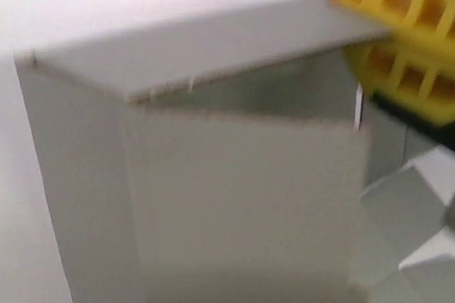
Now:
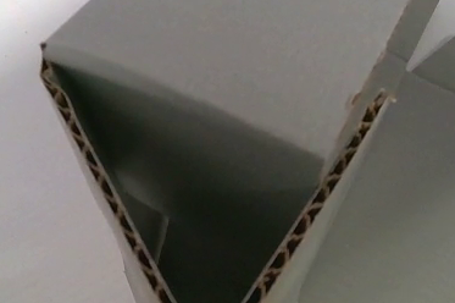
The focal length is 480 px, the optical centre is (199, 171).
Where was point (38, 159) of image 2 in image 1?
[9, 75]
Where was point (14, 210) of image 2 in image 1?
out of view
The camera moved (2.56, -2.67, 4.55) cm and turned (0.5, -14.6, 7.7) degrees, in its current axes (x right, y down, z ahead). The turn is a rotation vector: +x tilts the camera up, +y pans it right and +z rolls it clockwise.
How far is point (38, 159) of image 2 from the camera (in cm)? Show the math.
Same point in image 1: (9, 75)
Lens distortion: small
Without the rotation = (9, 75) rotated by (-0.5, 14.6, -7.7) degrees = (130, 102)
Parallax in x = 130 - 38 = 92 px
Pixels from centre = 130 - 199 = -69 px
Depth = (focal length · move right - pixels from centre · move ahead) / parallax = (480 · 2.56 - (-69) · 4.55) / 92 = (1228.8 - (-313.95)) / 92 = 1542.75 / 92 = 16.8 cm
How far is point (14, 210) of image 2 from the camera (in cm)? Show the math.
Same point in image 1: out of view, so can't triangulate
Estimated depth ≈ 15.8 cm
